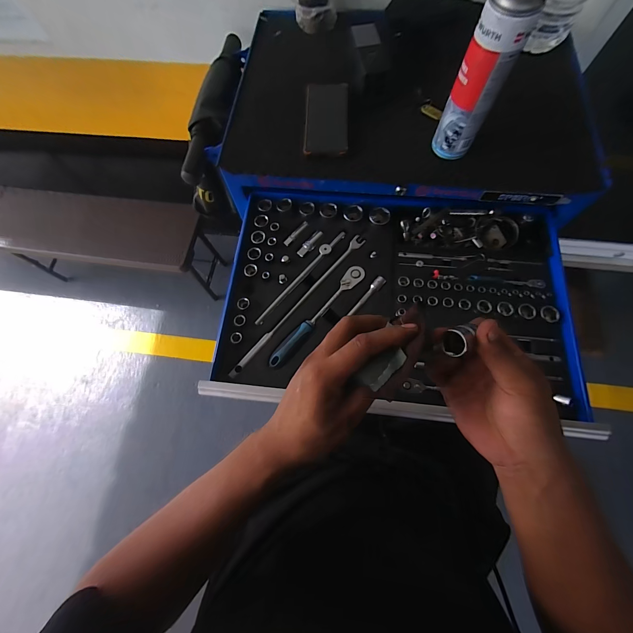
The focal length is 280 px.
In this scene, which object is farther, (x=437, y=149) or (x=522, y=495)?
(x=437, y=149)

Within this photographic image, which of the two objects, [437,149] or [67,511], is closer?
[437,149]

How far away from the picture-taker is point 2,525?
1132mm

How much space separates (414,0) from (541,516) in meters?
0.918

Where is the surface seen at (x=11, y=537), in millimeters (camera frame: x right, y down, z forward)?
(-1222, 884, 1124)

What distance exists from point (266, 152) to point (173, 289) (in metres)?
1.098

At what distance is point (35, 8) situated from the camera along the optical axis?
0.713m

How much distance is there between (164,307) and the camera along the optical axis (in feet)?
4.640

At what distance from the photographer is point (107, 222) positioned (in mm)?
1159

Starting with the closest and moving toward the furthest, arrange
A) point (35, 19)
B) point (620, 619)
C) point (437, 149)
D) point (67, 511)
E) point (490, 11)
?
point (620, 619) → point (490, 11) → point (437, 149) → point (35, 19) → point (67, 511)

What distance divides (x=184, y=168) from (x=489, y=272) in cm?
61.8

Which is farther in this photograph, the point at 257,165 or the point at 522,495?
the point at 257,165

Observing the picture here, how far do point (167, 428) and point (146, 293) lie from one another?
660mm

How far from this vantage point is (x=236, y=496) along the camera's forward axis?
24.4 centimetres

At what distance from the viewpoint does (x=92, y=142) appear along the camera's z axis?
131.8 cm

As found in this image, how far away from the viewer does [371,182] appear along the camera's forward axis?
1.862ft

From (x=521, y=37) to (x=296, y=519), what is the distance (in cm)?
65.8

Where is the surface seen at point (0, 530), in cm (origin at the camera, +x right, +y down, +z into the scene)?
(-126.8, 85.7, 112.8)

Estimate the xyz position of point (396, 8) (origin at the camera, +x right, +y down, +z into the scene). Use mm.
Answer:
(169, -656, 598)

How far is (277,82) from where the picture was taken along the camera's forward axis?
580 millimetres

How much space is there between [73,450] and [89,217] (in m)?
1.006

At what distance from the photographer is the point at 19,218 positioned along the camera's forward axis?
115.6 centimetres

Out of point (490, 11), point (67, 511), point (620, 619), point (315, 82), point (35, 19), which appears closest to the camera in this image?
point (620, 619)
